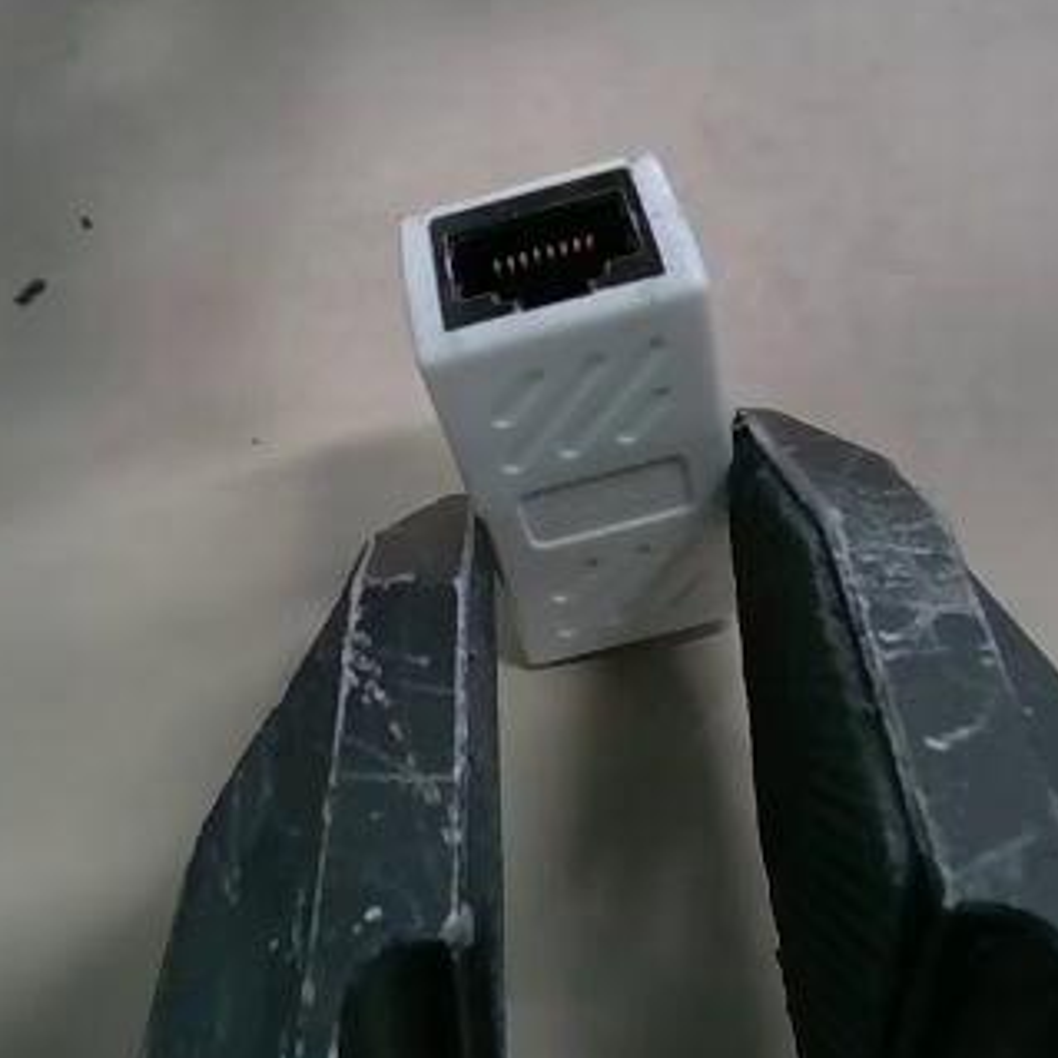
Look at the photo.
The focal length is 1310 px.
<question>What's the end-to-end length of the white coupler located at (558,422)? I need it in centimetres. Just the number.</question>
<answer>3.6</answer>
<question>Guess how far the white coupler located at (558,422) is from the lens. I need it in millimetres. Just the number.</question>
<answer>90</answer>
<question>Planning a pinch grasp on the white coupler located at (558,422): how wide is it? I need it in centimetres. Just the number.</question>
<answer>1.8</answer>
